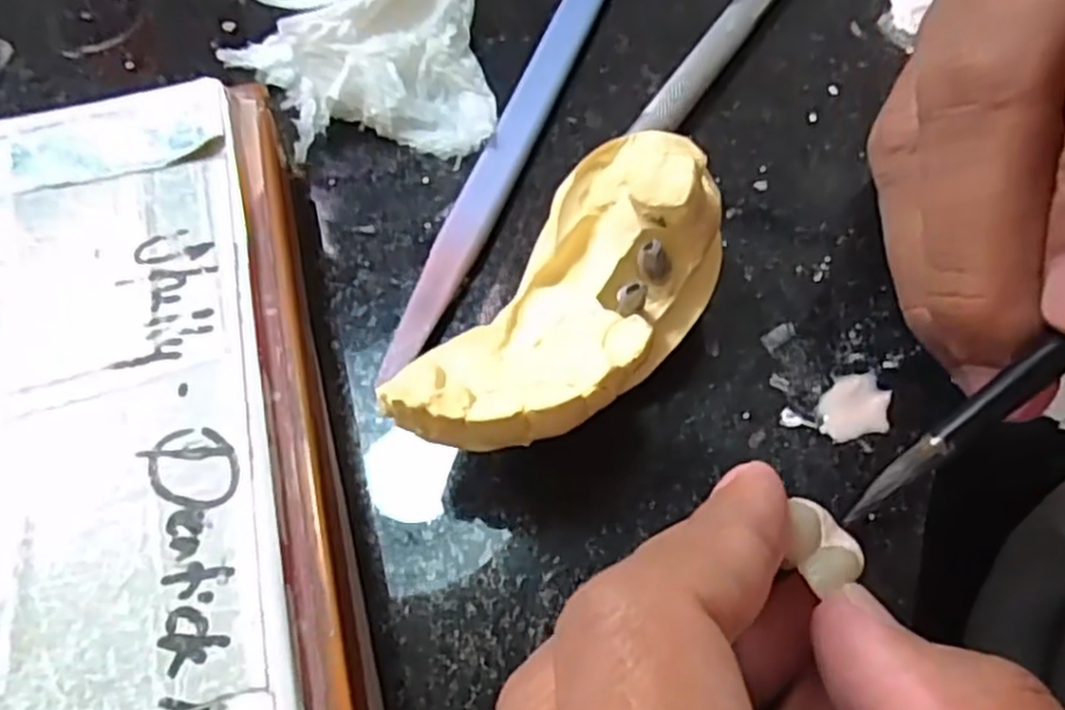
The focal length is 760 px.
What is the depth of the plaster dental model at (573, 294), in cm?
13.1
